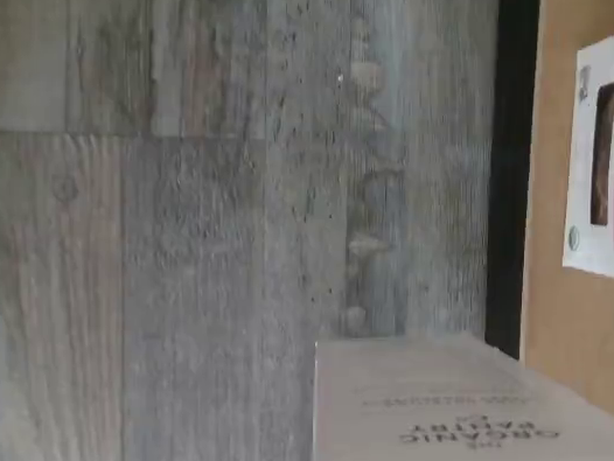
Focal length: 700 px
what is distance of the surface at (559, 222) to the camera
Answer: 0.400 metres
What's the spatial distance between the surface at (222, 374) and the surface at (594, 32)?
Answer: 0.302 metres
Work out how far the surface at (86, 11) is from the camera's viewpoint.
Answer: 0.435 metres
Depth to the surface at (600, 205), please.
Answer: 0.358 metres
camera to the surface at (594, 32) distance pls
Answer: 0.395 metres
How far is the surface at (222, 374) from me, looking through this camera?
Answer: 0.457 metres
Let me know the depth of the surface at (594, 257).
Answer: 0.365 metres
